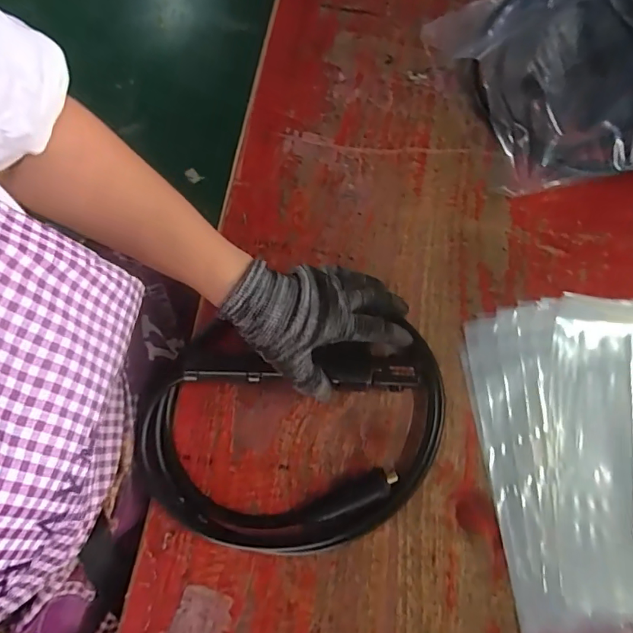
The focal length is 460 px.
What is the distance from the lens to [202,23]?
1544 millimetres

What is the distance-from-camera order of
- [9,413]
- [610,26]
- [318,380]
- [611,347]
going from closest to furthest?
[9,413] → [318,380] → [611,347] → [610,26]

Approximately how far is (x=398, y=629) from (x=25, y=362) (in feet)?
1.086

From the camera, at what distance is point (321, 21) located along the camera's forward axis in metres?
0.513

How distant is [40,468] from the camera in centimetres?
24.1

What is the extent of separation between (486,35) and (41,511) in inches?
22.02

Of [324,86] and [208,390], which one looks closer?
[208,390]

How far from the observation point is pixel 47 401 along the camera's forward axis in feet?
0.812

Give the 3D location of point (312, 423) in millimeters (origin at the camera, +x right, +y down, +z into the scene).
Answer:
(-1, 93, 411)

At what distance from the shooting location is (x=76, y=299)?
10.61 inches

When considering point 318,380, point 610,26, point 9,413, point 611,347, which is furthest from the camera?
point 610,26

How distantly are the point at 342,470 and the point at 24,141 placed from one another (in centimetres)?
33.6

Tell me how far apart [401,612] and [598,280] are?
13.79 inches

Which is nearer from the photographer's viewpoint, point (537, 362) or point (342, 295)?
point (342, 295)

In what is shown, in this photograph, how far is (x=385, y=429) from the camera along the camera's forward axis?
0.410 meters

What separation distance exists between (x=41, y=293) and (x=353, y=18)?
463mm

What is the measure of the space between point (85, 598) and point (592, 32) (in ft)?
2.341

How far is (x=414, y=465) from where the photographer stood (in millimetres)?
399

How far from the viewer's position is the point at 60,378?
0.254m

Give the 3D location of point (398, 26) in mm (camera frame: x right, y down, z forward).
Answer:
(97, -339, 507)

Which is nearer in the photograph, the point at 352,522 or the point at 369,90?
the point at 352,522

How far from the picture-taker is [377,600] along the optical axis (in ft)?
1.253

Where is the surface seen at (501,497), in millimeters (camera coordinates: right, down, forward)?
(160, 155, 394)
